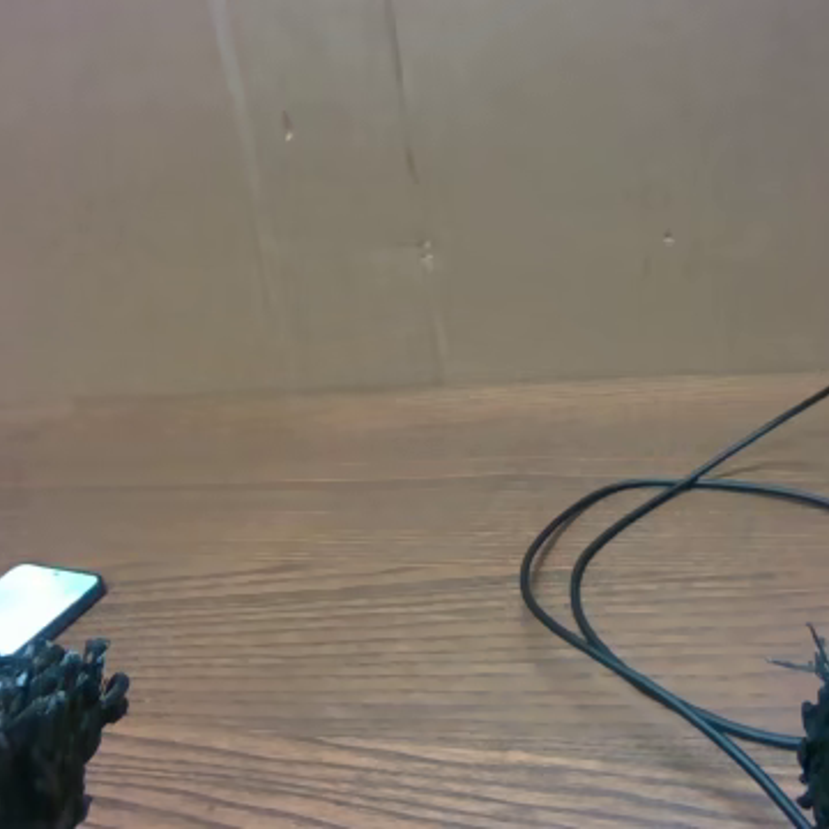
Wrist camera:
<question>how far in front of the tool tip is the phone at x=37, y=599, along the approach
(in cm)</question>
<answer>26.6 centimeters</answer>
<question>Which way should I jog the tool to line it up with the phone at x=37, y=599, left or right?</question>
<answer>Left</answer>
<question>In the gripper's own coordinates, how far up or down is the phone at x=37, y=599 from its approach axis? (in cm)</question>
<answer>Down by 20.2 centimeters</answer>
